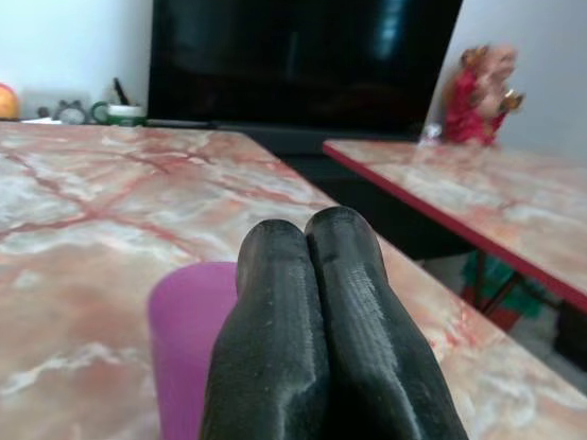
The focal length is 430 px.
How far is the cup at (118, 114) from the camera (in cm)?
120.4
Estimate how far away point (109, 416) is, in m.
0.23
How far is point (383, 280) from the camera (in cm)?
7.5
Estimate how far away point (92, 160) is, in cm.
56.3
